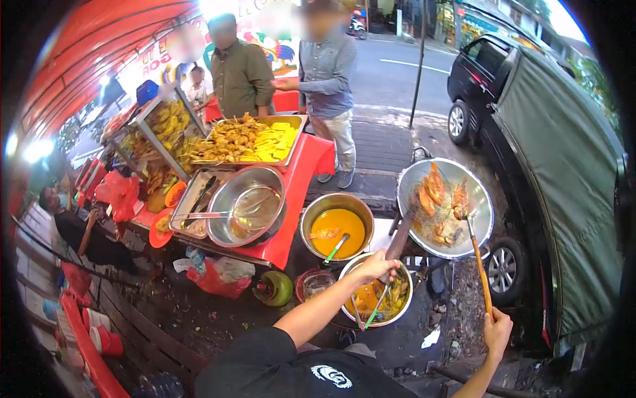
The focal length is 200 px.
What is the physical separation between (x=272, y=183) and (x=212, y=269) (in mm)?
616

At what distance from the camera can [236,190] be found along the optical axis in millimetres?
747

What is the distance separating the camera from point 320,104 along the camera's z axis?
1.23 m

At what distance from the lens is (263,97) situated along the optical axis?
1.16 m

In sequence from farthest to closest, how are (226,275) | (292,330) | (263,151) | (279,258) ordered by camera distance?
(226,275)
(263,151)
(279,258)
(292,330)

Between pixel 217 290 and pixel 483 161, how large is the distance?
2916mm

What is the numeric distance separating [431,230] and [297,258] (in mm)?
1003

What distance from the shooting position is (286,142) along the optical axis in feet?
2.88

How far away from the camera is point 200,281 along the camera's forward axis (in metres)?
1.00

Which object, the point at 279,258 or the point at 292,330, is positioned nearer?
the point at 292,330

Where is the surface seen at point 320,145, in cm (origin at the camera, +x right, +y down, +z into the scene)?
(-0.4, -29.9, 98.8)

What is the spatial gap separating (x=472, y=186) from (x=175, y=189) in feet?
5.10

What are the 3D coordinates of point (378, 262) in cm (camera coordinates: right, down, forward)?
(14.5, 14.4, 48.2)

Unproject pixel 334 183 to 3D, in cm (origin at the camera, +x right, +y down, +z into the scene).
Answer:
(12.6, -20.1, 190.8)

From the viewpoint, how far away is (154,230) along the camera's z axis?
786 mm

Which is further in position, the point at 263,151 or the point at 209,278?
the point at 209,278

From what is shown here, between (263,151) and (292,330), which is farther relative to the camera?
(263,151)

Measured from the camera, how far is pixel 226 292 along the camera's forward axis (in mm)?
1070

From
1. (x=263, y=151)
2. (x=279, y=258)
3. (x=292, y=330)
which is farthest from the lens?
(x=263, y=151)

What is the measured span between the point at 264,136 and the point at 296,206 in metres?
0.35

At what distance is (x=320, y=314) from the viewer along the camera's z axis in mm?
419

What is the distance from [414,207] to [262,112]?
1.09 metres

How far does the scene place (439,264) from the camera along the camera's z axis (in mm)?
1331
